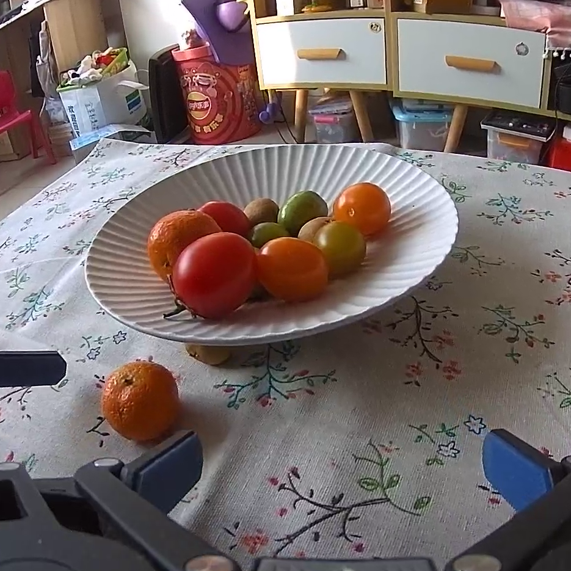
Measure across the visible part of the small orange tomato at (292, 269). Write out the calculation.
Actual size ≈ 3.0 cm
Opposite edges: (292, 237), (292, 301)
Size in pixels = 301 - 237 = 64 px
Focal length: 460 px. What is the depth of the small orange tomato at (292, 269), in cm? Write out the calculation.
Distance from the camera = focal length × actual size / size in pixels = 460 × 3.0 / 64 = 21.6 cm
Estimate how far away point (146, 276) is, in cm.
23.3
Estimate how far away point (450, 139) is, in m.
1.116
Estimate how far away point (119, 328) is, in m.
0.250
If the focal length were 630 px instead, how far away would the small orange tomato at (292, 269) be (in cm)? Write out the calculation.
Distance from the camera = focal length × actual size / size in pixels = 630 × 3.0 / 64 = 29.5 cm
